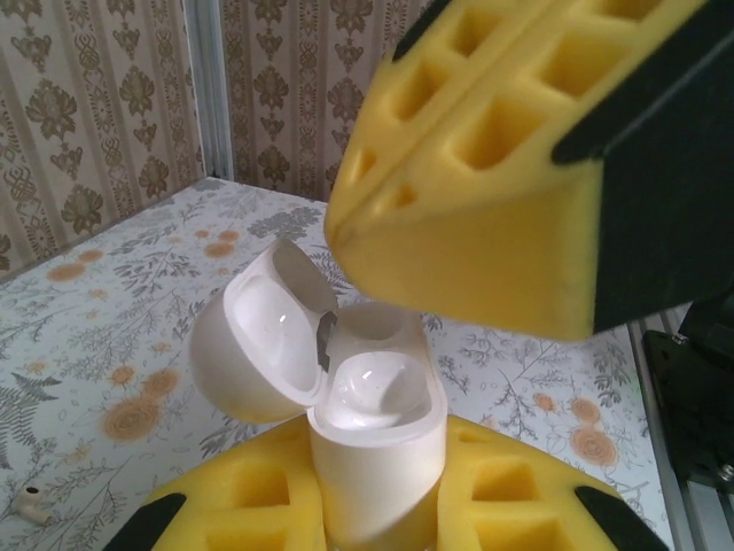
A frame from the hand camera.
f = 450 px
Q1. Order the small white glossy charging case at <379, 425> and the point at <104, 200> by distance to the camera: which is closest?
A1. The small white glossy charging case at <379, 425>

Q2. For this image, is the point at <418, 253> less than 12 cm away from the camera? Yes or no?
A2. Yes

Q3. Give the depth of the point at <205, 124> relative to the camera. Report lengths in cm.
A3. ~81.8 cm

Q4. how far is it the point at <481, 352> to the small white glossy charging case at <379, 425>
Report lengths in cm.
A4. ~43.5 cm

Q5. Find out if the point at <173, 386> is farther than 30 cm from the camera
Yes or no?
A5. Yes

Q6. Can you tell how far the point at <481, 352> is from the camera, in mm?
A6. ~481 mm

